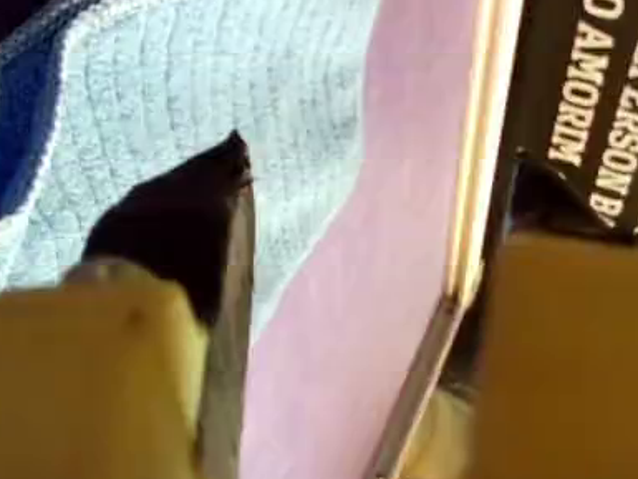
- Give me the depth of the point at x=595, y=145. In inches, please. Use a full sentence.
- Judging by eye, the point at x=595, y=145 is 27.1 inches from the camera.
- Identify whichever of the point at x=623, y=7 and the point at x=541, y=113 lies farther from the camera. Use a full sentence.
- Of the two, the point at x=623, y=7 and the point at x=541, y=113, the farther is the point at x=541, y=113.
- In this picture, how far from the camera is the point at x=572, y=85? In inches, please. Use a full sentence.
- The camera depth at the point at x=572, y=85 is 25.7 inches.
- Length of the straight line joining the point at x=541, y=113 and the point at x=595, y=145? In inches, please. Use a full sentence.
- The straight-line distance between the point at x=541, y=113 and the point at x=595, y=145 is 2.0 inches.
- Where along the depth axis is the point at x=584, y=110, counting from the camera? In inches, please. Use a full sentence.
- The camera depth at the point at x=584, y=110 is 26.2 inches.
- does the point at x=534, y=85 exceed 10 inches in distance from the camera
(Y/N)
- Y
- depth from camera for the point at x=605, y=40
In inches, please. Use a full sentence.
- Seen from the camera, the point at x=605, y=40 lies at a depth of 23.9 inches.
